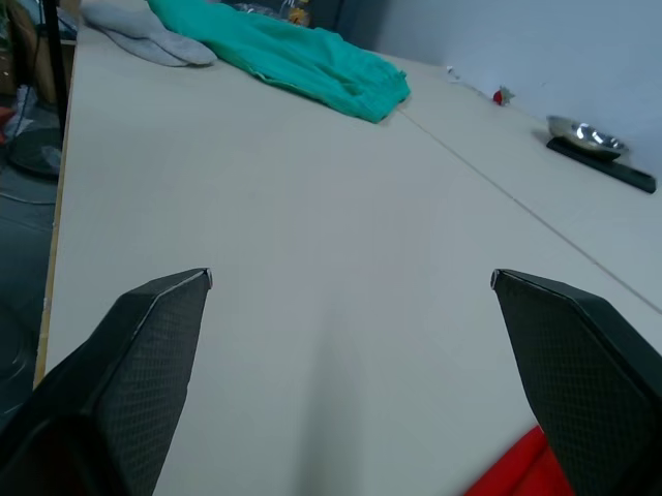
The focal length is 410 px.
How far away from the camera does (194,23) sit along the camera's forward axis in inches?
20.05

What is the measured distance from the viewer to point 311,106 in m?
0.480

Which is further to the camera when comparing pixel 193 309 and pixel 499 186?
pixel 499 186

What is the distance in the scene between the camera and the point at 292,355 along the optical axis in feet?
0.595

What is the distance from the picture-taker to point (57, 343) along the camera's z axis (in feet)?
0.504

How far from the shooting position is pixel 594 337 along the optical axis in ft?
0.214

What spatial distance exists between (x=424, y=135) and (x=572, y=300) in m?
0.468

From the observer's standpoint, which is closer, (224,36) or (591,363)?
(591,363)

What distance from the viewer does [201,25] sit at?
1.685 feet

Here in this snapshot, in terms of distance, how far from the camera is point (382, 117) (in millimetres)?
509

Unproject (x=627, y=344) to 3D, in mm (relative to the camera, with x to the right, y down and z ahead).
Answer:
(45, 15, 62)

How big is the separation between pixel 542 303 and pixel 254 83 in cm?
48.4

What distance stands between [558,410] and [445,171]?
1.214 ft

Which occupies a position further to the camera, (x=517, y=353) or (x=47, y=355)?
(x=47, y=355)

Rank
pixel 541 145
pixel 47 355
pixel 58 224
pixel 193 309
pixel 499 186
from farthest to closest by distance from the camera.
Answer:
pixel 541 145 > pixel 499 186 > pixel 58 224 > pixel 47 355 > pixel 193 309

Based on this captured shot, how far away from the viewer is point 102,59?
0.423m

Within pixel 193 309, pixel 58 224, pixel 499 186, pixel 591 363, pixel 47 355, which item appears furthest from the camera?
pixel 499 186

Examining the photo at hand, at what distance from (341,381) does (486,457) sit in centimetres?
6.5

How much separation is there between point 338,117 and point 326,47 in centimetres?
17.8

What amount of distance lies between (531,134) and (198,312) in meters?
0.724

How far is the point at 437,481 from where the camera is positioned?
5.90 inches

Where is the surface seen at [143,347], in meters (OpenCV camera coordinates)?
(-0.031, 0.017, 0.065)

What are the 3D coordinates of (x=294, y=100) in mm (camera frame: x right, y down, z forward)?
(-47, -173, 480)
